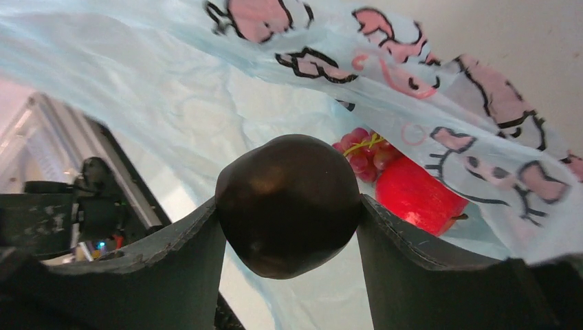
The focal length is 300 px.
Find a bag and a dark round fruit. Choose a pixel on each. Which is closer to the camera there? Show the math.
Bag: at (361, 55), depth ~ 14.5 cm
Dark round fruit: at (288, 195), depth ~ 11.0 cm
Depths: 11.0 < 14.5
Closer: dark round fruit
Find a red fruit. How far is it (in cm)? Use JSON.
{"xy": [414, 195], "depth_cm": 24.0}
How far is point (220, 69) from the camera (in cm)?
40.5
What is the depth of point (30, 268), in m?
0.040
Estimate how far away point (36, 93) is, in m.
0.541
